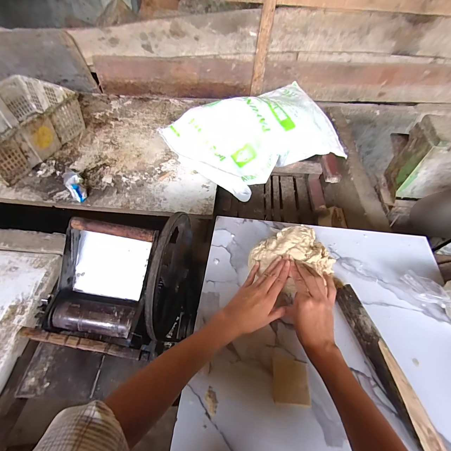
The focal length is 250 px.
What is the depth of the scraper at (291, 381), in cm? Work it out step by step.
Edges: (291, 358), (291, 404)
Actual size ≈ 7.7 cm
Size in pixels = 404 - 358 = 46 px
Depth = focal length · actual size / size in pixels = 250 · 7.7 / 46 = 41.8 cm
